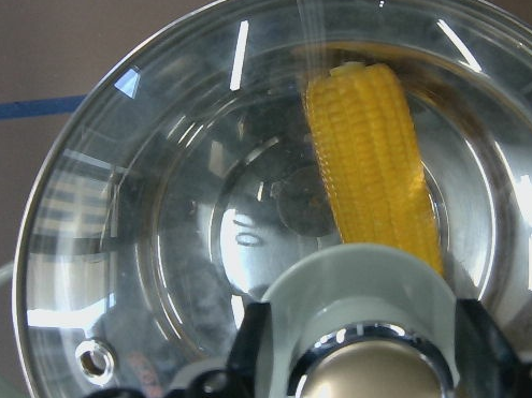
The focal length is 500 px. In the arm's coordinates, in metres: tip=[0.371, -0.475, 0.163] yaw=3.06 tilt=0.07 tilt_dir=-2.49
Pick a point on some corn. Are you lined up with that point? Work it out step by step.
Corn: at (357, 108)
Going straight down, the gripper lands at: (362, 324)
Offset right in the picture ~ 0.006 m
Offset up in the picture ~ 0.071 m
Picture right, in the arm's axes = (cos(yaw), sin(yaw)) = (cos(3.06), sin(3.06)) = (-0.997, 0.082)
Picture up, in the arm's axes = (-sin(yaw), cos(yaw)) = (-0.082, -0.997)
Move = offset right * picture right + offset up * picture up = 0.006 * (-0.997, 0.082) + 0.071 * (-0.082, -0.997) = (-0.012, -0.070) m
Target = tip + move = (0.371, -0.475) + (-0.012, -0.070) = (0.359, -0.545) m
Length of the move = sqrt((-0.012)**2 + (-0.070)**2) = 0.071 m
Lined up (within 0.02 m)? 0.071 >= 0.02, so no
